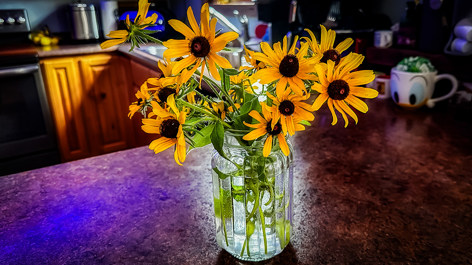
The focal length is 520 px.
The yellow flower at (198, 44) sits 643 mm from the camera.
The estimated depth of the mug with eyes at (417, 88) from the camera is 1088 mm.
In camera coordinates, the glass mason jar at (252, 198) has a depth of 705 mm.
The distance of the mug with eyes at (417, 88) from pixel (364, 38) is about 258 mm.
